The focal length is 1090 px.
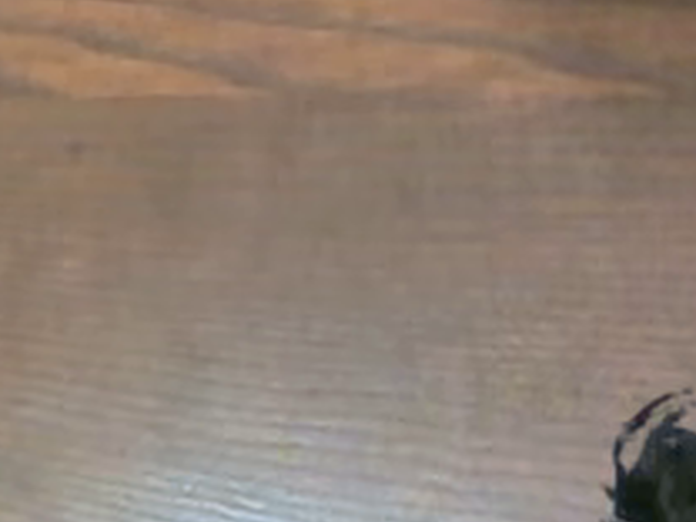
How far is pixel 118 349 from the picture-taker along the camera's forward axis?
0.32 meters

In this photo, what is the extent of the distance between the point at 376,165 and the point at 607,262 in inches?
2.47

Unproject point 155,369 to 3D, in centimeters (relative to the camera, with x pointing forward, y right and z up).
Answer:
(31.9, -5.6, -3.2)

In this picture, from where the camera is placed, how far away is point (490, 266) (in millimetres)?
305

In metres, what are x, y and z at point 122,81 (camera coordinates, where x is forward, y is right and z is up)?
(0.330, -0.069, 0.055)

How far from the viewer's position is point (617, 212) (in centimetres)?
30.1

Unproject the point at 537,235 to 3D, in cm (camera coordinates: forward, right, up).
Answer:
(30.4, 4.6, 0.7)

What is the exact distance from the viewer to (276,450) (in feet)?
1.02

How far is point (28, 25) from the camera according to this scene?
0.34m

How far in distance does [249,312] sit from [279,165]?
43 millimetres

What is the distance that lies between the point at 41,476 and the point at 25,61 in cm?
13.1

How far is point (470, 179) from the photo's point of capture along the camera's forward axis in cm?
30.8

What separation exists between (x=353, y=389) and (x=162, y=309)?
0.194 feet

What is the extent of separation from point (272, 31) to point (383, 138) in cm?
4.6

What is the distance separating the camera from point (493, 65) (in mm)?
310

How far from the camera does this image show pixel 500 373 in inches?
11.89

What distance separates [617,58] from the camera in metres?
0.30

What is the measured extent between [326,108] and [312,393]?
0.08 meters
